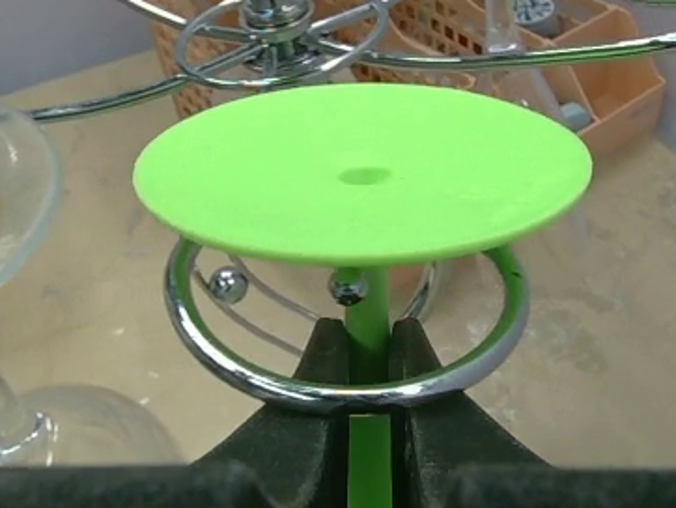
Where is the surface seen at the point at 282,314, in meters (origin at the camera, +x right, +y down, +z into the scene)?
(-0.040, 0.045, 0.549)

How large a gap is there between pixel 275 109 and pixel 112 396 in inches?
16.87

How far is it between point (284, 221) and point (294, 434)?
0.03 metres

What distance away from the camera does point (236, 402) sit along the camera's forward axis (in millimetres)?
500

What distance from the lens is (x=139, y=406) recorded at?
20.07 inches

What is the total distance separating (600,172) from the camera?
23.95 inches

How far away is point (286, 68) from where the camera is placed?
0.19 meters

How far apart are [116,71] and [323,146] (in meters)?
0.78

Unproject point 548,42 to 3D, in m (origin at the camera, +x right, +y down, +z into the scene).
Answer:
(0.174, -0.176, 0.597)

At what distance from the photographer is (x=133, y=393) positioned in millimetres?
518

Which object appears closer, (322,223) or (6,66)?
(322,223)

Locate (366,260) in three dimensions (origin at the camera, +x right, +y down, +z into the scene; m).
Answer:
(0.004, 0.001, 0.098)

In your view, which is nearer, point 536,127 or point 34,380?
point 536,127

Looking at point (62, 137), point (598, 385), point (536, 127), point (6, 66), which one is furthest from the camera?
point (6, 66)

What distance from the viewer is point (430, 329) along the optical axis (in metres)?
0.52

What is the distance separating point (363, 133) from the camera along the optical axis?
12.8cm

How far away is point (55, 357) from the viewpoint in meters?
0.55

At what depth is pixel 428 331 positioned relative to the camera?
51.9 centimetres

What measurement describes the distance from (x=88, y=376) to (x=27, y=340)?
0.228ft

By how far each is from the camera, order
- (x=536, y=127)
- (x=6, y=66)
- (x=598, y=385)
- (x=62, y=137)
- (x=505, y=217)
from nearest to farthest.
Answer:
1. (x=505, y=217)
2. (x=536, y=127)
3. (x=598, y=385)
4. (x=62, y=137)
5. (x=6, y=66)

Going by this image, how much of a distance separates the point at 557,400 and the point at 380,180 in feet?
1.27

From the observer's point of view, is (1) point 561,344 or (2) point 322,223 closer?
(2) point 322,223

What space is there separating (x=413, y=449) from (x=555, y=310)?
45.6 cm
